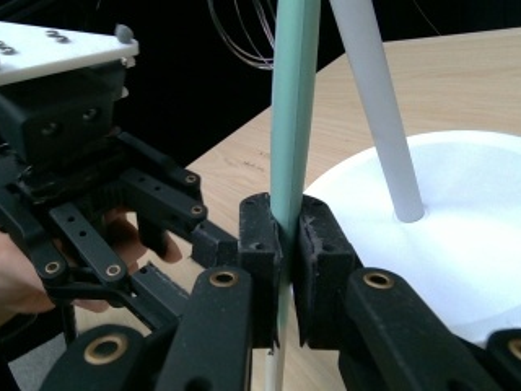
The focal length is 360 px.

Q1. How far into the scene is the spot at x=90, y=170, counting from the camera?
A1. Measured from the camera, the spot at x=90, y=170 is 6.8 inches away.

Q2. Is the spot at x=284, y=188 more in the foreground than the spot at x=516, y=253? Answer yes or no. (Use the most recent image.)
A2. Yes

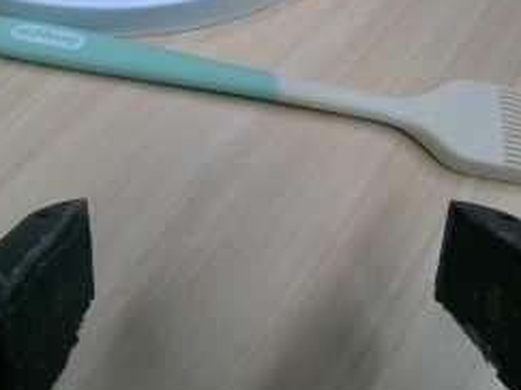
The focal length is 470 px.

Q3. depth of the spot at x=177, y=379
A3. From where the picture was taken, the spot at x=177, y=379 is about 4.4 inches away.

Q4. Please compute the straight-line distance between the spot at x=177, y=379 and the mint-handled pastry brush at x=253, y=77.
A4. The direct distance between the spot at x=177, y=379 and the mint-handled pastry brush at x=253, y=77 works out to 3.6 inches.

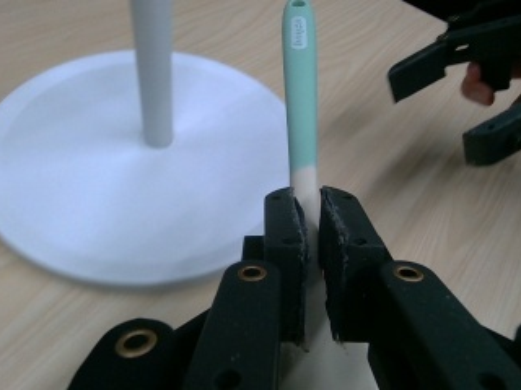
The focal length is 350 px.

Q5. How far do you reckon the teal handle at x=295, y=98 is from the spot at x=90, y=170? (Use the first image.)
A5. As the crow flies, the teal handle at x=295, y=98 to the spot at x=90, y=170 is 5.3 inches.

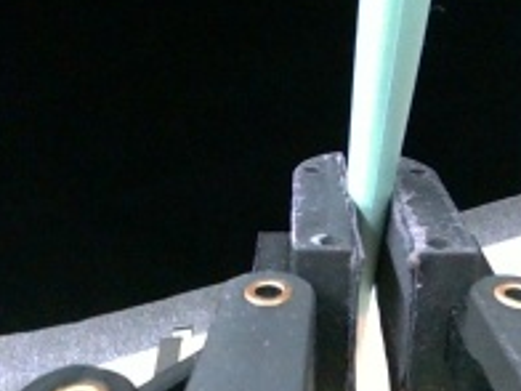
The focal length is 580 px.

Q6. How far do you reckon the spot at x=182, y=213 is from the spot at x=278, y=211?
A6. The real-world distance between the spot at x=182, y=213 and the spot at x=278, y=211 is approximately 7.5 inches.

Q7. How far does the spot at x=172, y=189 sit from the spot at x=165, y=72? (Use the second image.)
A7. The spot at x=165, y=72 and the spot at x=172, y=189 sit about 1.6 inches from each other.

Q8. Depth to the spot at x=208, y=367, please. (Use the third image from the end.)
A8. From where the picture was taken, the spot at x=208, y=367 is about 4.5 inches away.

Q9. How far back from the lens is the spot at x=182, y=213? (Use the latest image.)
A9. In camera coordinates, the spot at x=182, y=213 has a depth of 45.5 inches.

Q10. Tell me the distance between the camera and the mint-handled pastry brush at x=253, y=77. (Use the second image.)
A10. The photo places the mint-handled pastry brush at x=253, y=77 at a depth of 5.7 inches.

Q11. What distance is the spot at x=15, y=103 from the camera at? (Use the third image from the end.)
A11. The spot at x=15, y=103 sits 5.5 inches from the camera.

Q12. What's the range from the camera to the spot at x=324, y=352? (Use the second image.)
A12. The distance between the lens and the spot at x=324, y=352 is 4.6 inches.

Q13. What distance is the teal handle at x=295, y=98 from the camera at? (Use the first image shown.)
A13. Looking through the camera, the teal handle at x=295, y=98 is about 3.0 inches away.

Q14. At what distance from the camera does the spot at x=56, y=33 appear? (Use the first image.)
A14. The distance between the lens and the spot at x=56, y=33 is 6.3 inches.

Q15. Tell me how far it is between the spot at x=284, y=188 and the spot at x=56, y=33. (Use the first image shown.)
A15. As the crow flies, the spot at x=284, y=188 to the spot at x=56, y=33 is 5.7 inches.

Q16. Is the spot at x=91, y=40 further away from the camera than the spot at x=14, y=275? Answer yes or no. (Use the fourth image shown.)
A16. No

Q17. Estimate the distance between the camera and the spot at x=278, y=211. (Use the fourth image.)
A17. The spot at x=278, y=211 appears at a camera distance of 46.6 inches.

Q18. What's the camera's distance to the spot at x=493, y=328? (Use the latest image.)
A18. The scene depth at the spot at x=493, y=328 is 2.6 inches.

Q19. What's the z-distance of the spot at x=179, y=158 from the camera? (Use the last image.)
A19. Relative to the camera, the spot at x=179, y=158 sits at a depth of 42.8 inches.

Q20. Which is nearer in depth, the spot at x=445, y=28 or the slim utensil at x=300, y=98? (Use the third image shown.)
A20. Measured from the camera, the closer of the spot at x=445, y=28 and the slim utensil at x=300, y=98 is the slim utensil at x=300, y=98.

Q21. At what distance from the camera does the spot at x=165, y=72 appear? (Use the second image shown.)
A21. Judging by eye, the spot at x=165, y=72 is 5.7 inches from the camera.

